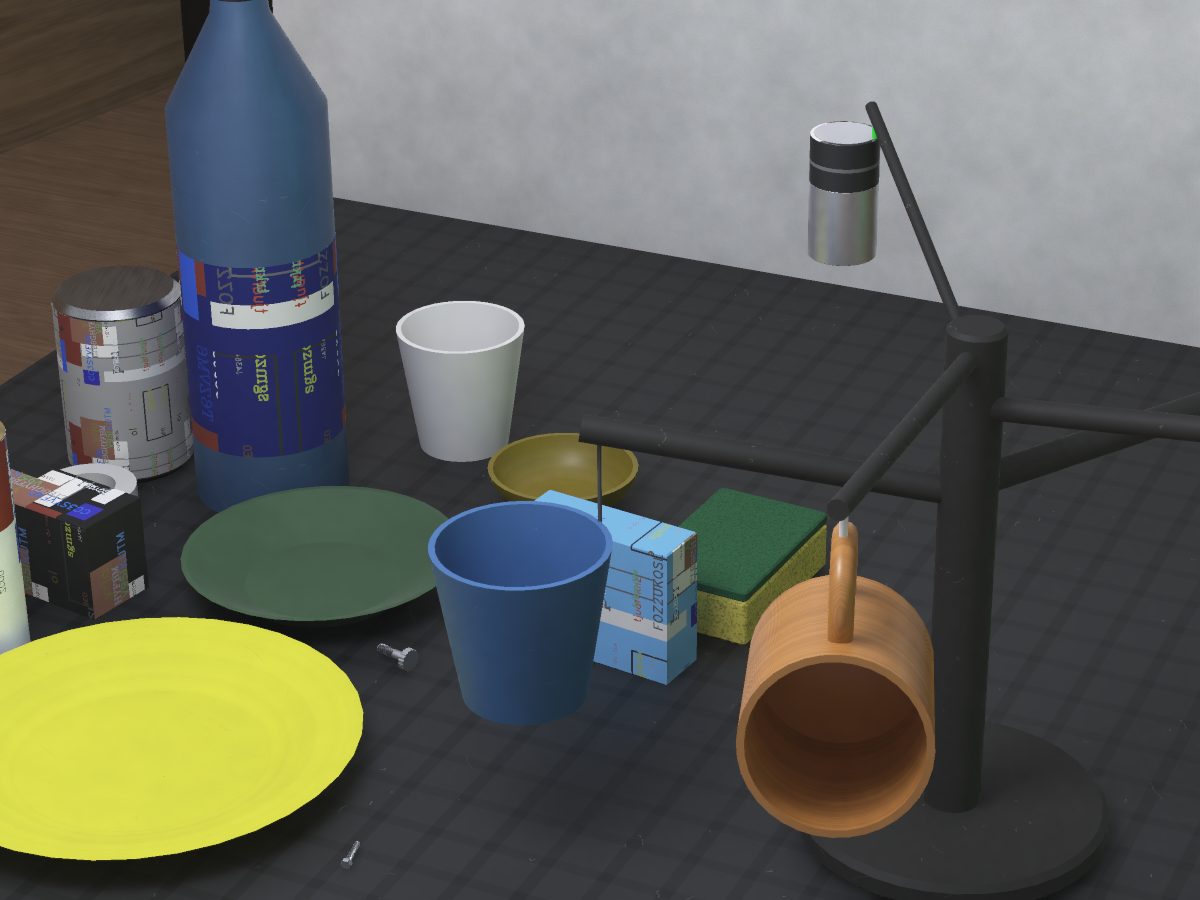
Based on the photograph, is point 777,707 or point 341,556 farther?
point 341,556

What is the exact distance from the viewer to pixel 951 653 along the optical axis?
1.255 m

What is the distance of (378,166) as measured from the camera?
199.9 cm

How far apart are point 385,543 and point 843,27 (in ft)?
1.615

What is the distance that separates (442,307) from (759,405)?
205 millimetres

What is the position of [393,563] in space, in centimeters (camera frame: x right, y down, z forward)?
(-11.3, 6.2, 153.0)

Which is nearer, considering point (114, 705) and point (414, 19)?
point (114, 705)

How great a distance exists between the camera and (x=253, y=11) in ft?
4.864

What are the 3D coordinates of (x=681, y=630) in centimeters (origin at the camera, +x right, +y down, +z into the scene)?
(4.1, 9.2, 142.0)

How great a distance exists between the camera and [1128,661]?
143.7 centimetres

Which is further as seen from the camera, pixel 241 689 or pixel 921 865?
pixel 241 689

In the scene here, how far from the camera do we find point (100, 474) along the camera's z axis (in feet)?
5.242

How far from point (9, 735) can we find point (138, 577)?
157mm

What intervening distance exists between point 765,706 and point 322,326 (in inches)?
20.08

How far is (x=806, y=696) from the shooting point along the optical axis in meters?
1.129

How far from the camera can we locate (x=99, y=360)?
1587 millimetres

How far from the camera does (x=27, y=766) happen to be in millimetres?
1353
